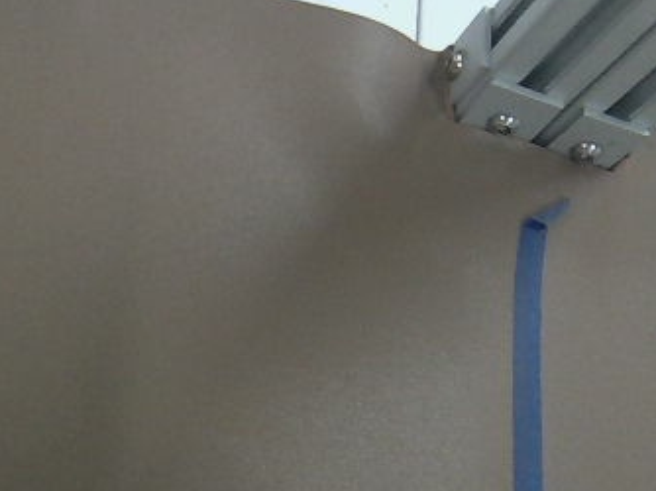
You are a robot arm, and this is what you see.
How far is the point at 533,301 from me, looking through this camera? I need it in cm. 30.0
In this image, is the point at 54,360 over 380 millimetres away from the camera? Nope
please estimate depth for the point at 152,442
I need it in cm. 22.8
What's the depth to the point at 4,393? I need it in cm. 21.9
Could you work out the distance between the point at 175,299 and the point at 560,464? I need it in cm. 12.4
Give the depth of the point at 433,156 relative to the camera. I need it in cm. 31.1
